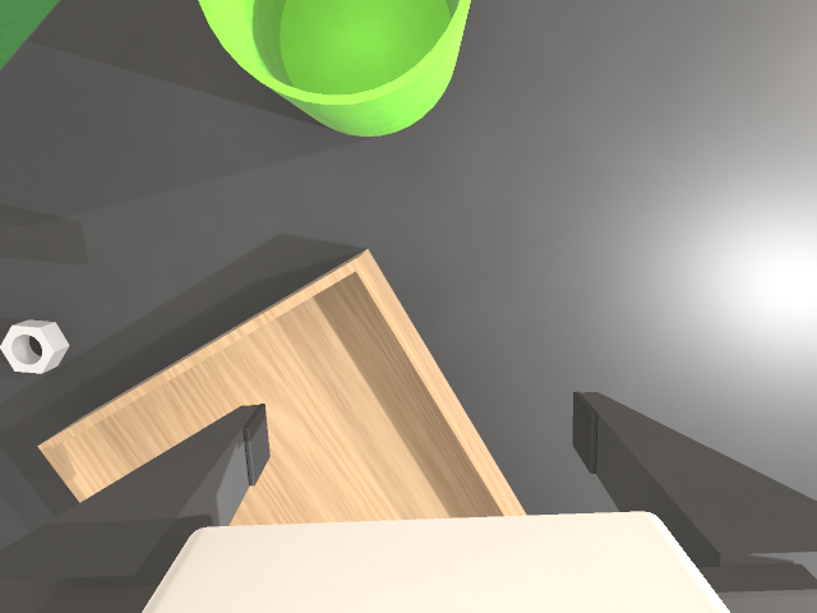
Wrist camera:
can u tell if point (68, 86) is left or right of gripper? left
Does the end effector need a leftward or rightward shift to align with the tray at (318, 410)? left
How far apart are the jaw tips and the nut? 269 millimeters
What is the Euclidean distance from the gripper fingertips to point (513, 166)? 181 millimeters
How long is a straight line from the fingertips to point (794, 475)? 281 millimeters
